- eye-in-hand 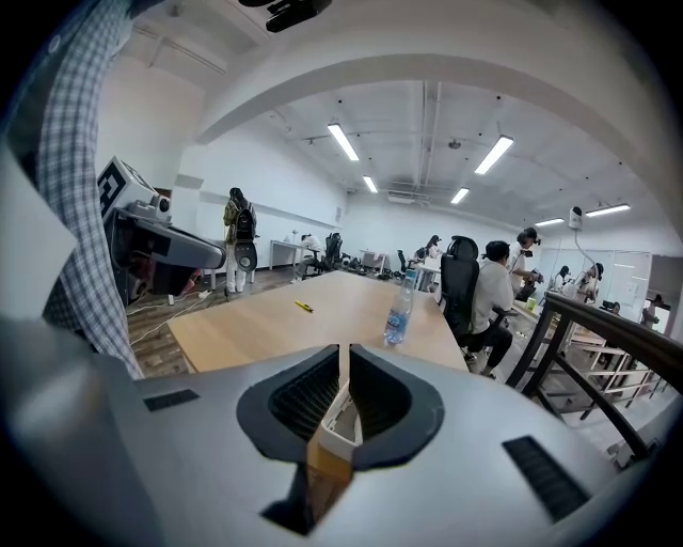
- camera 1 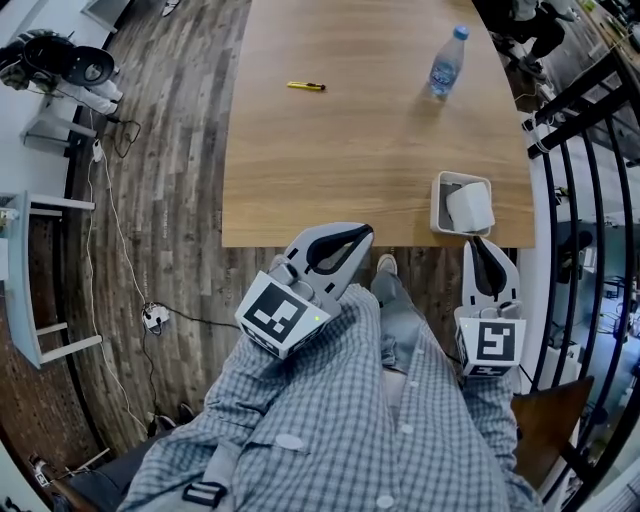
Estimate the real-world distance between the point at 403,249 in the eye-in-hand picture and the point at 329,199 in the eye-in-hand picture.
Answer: I'd say 3.11 m.
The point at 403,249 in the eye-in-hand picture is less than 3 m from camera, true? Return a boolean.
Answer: False
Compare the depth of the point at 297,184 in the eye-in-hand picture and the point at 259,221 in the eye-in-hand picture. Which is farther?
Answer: Farther: the point at 297,184 in the eye-in-hand picture
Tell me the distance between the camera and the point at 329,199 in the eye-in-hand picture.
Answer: 5.09 m.
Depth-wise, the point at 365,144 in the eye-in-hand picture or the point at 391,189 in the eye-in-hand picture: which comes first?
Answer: The point at 365,144 in the eye-in-hand picture sits closer.
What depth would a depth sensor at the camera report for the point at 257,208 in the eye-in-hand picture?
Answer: 2.99 m, roughly.
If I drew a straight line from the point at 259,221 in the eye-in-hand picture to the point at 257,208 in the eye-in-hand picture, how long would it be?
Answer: That's roughly 0.28 m.
